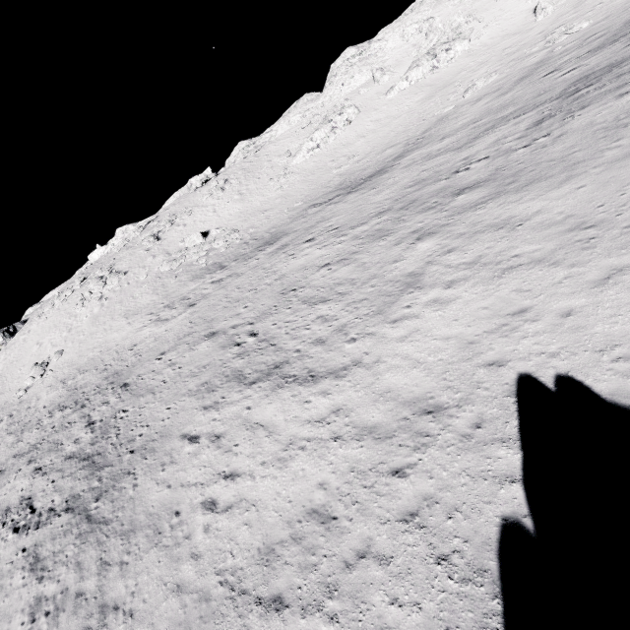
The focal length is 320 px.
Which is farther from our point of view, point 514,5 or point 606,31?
point 514,5

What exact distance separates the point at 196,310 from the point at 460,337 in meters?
20.4

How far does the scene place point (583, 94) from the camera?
17.7 m

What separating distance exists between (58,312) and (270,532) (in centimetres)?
4769

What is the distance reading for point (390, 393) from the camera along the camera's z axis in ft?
33.9

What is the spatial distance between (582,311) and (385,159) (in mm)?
28586

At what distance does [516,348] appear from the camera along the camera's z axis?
357 inches

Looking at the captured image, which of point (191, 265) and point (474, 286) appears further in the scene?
point (191, 265)

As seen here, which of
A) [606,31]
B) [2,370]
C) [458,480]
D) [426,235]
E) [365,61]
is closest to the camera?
[458,480]

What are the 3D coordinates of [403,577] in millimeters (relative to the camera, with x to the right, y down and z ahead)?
(1830, 5449, 6543)

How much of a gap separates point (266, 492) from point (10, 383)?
40.2 m

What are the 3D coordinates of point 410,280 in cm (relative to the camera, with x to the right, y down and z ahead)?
(425, -155, 1395)

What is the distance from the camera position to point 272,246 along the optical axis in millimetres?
28594

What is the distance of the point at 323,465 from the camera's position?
952 cm

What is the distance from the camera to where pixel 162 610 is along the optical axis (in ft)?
27.5

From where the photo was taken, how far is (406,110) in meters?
39.4

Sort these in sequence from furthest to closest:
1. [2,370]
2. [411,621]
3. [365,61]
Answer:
[365,61], [2,370], [411,621]

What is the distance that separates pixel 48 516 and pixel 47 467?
14.6 ft

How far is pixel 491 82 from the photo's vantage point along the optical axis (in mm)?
32281

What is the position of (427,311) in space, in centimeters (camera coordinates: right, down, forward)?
(433, -13, 1211)

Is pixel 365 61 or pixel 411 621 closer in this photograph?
pixel 411 621

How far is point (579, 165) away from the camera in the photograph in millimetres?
13062

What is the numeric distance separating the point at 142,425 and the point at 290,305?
9618 millimetres
